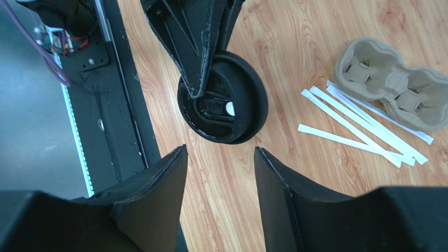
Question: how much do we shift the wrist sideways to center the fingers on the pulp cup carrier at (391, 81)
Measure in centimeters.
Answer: 30.9 centimeters to the right

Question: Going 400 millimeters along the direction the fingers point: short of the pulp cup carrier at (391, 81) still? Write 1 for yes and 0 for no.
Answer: 0

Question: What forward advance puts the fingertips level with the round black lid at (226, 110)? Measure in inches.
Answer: 2.0 inches

